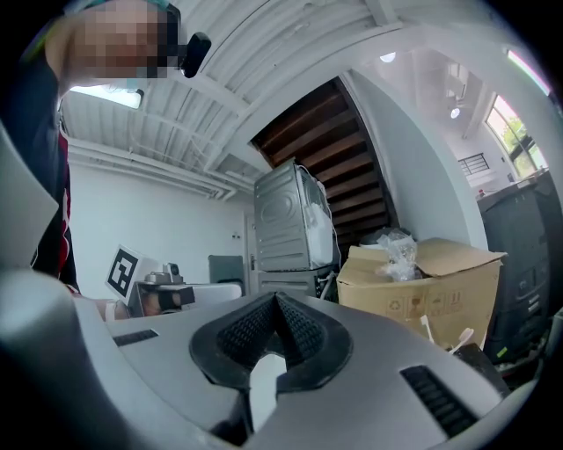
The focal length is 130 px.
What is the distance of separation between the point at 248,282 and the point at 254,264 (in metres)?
0.407

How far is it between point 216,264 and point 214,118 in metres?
2.064

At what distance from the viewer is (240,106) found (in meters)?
1.109

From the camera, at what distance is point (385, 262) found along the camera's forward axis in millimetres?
689

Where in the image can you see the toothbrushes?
(429, 330)

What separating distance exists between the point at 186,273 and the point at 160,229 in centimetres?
81.4

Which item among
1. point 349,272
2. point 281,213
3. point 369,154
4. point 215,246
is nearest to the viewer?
point 349,272

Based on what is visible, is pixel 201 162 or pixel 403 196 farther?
pixel 201 162

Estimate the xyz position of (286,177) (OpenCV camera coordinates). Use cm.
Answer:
(4.3, -37.7, 101.8)

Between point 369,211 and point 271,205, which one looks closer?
point 271,205

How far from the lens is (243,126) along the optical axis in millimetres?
1279

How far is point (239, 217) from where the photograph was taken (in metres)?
2.847

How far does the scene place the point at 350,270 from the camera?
1.949ft

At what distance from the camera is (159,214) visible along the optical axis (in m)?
1.681

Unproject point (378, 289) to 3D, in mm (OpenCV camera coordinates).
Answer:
(287, 192, 315)

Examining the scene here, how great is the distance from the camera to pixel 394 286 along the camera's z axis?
11.25 inches

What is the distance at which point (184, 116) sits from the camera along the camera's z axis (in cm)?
114.9

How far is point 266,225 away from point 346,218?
168.2 cm
